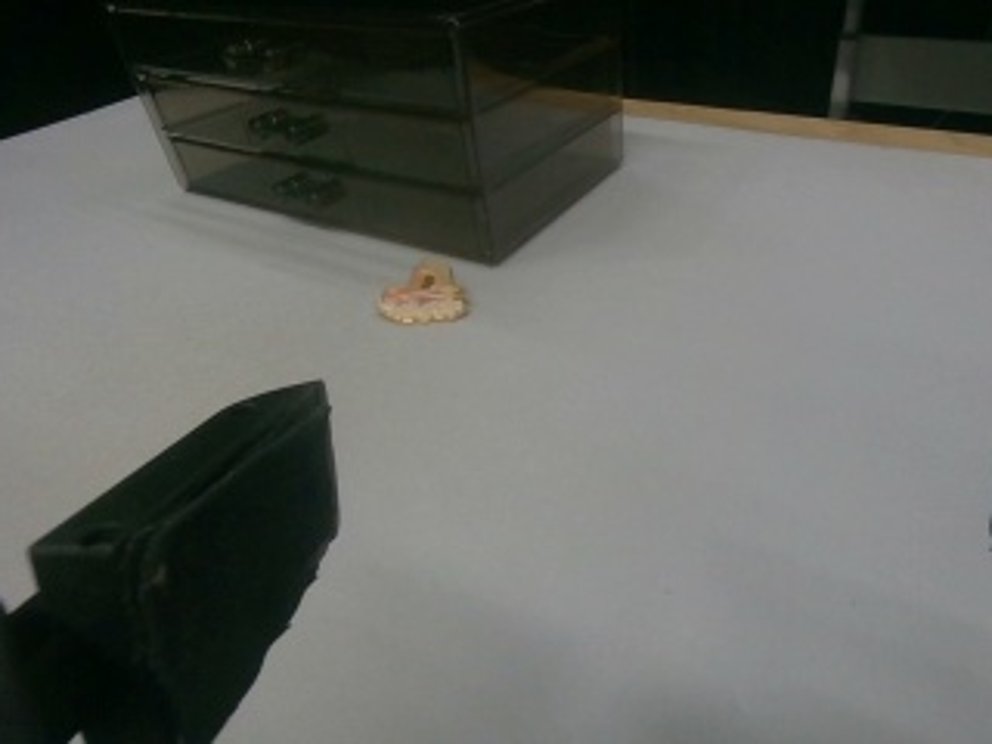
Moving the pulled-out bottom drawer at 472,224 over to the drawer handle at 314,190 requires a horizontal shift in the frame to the left.
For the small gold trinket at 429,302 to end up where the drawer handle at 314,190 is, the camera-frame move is 3 inches left, 2 inches up and 2 inches forward.
